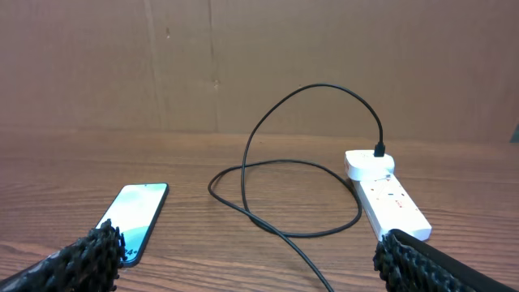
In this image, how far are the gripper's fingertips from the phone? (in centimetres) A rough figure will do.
34 cm

